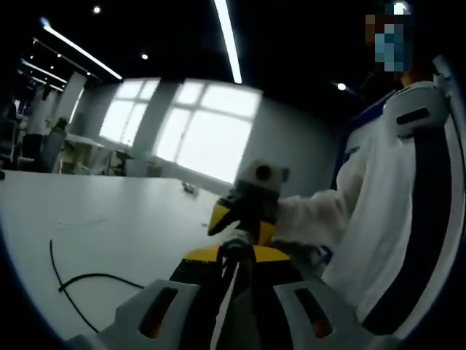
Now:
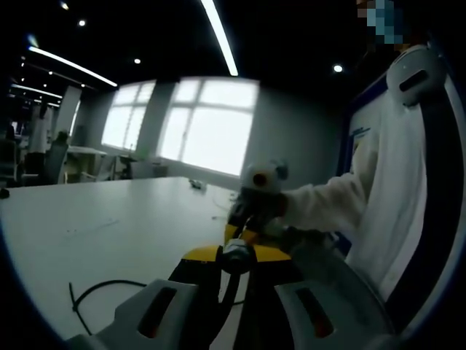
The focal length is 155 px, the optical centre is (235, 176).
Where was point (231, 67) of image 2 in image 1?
[236, 74]
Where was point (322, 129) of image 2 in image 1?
[319, 144]
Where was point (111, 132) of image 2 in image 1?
[110, 125]
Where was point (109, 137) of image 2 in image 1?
[108, 130]
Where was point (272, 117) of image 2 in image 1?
[271, 128]
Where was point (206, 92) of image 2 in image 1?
[208, 97]
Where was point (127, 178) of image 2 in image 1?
[121, 174]
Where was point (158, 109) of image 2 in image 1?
[159, 108]
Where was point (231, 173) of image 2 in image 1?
[225, 181]
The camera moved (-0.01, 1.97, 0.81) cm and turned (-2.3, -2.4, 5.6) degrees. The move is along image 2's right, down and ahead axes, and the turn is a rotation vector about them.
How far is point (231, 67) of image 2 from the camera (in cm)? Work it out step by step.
In image 1: (236, 74)
Lens distortion: too large to triangulate
Estimated depth ≈ 189.5 cm
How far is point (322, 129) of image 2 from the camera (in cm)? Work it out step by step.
In image 1: (319, 144)
Lens distortion: too large to triangulate
Estimated depth ≈ 215.1 cm
